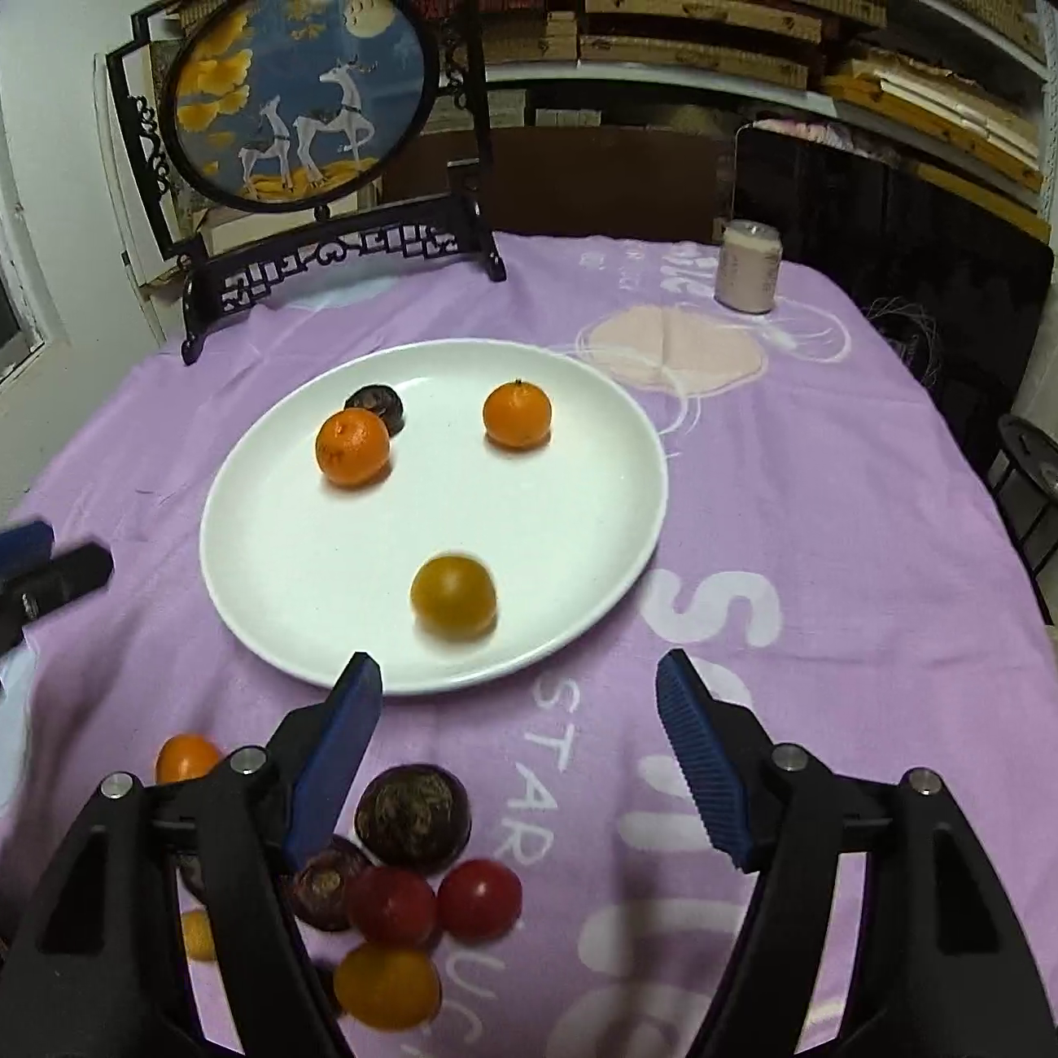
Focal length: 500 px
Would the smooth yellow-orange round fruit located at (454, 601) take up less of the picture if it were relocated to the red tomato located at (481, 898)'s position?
no
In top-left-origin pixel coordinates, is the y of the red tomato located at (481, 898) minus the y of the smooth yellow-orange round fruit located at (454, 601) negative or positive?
positive
